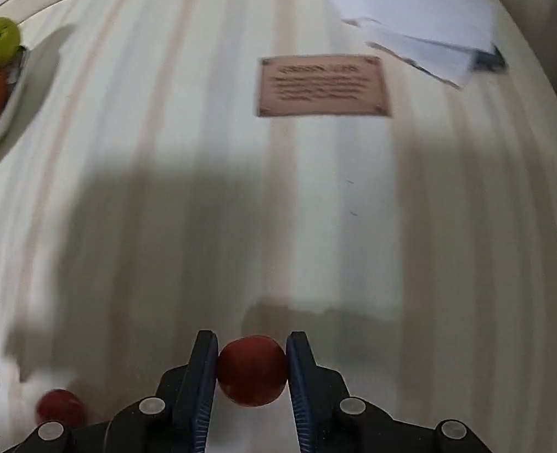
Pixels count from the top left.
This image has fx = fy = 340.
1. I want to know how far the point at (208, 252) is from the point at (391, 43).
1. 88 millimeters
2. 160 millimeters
2. 160 millimeters
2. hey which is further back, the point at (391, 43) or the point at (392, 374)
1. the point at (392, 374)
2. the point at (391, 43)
2. the point at (391, 43)
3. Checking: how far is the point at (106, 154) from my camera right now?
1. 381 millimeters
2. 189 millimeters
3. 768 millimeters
2. 189 millimeters
